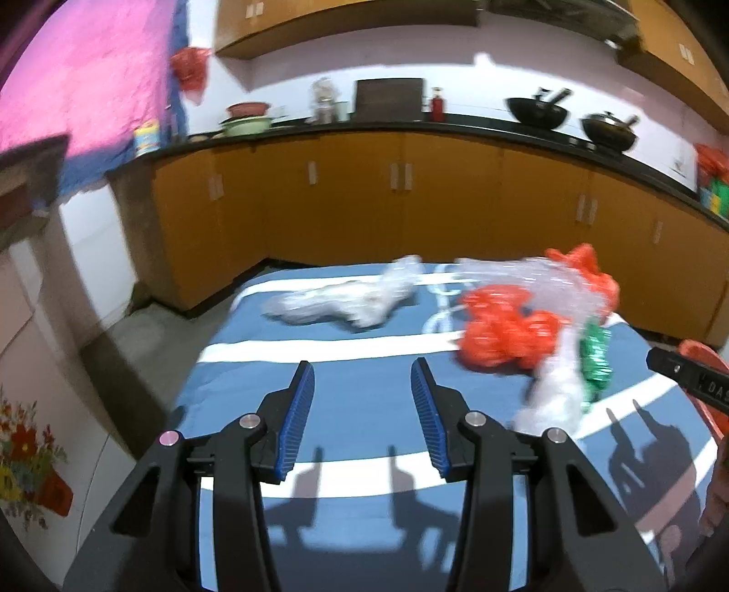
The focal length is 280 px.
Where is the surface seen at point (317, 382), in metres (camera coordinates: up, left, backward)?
(-0.076, 0.040, -0.235)

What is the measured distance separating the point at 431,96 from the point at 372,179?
0.74 meters

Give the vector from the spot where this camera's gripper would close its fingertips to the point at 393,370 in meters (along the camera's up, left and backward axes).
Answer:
(-0.033, -0.027, -0.117)

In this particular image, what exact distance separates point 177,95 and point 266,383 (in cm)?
180.4

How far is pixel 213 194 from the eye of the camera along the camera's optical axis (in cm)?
106.3

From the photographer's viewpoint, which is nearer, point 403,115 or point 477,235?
point 477,235

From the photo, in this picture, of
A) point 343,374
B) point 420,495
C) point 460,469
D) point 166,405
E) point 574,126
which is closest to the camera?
point 460,469

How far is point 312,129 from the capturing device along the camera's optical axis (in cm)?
105.5

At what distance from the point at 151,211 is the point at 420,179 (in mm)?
1107

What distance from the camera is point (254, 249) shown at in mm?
1403

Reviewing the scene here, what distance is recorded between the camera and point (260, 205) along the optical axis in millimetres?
1353

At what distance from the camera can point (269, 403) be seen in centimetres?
8.6

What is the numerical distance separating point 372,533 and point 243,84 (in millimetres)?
2392

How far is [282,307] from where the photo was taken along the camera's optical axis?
0.30 metres

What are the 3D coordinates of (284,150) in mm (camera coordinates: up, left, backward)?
(683, 371, -1158)

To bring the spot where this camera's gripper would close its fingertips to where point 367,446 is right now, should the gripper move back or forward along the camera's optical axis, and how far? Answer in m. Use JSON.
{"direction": "forward", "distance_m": 0.052}

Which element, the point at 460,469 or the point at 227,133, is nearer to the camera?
the point at 460,469

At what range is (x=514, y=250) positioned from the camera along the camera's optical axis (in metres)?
1.00

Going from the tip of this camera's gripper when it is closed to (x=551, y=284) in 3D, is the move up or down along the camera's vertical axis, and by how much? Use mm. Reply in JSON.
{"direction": "up", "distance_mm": 46}

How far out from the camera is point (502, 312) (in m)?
0.23

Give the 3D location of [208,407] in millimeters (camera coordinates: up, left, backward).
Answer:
(-96, 134, -202)

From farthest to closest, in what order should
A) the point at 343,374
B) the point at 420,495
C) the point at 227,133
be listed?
the point at 227,133
the point at 343,374
the point at 420,495

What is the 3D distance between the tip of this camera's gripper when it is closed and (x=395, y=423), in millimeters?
96

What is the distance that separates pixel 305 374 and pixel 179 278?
47.67 inches

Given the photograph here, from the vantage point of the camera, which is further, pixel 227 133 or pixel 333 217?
pixel 227 133

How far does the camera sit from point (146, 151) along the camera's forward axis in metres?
1.01

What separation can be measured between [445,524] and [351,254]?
1.23 m
